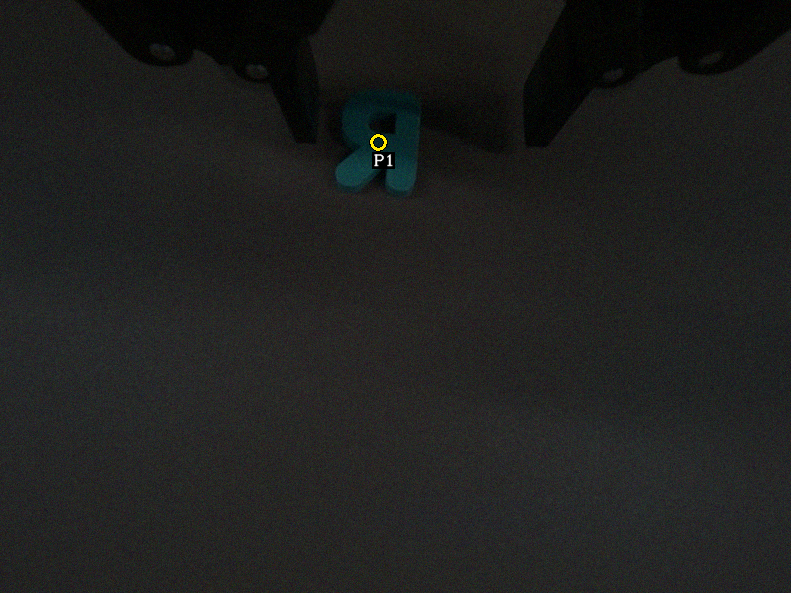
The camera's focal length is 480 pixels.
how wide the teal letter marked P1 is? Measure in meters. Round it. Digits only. 0.02
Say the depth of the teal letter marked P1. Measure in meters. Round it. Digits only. 0.15
